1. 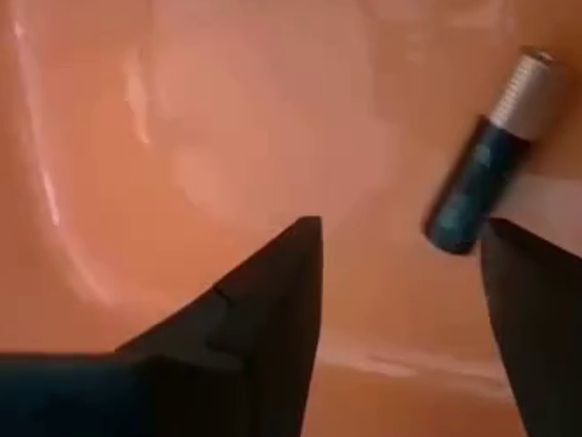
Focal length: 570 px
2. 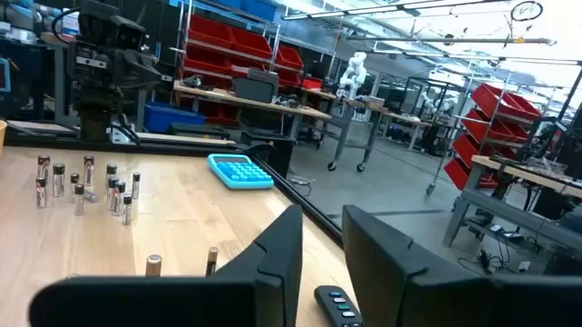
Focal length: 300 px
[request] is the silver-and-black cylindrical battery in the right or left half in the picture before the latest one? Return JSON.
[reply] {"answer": "right"}
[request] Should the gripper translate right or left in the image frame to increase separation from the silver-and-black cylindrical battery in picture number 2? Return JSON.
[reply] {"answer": "right"}
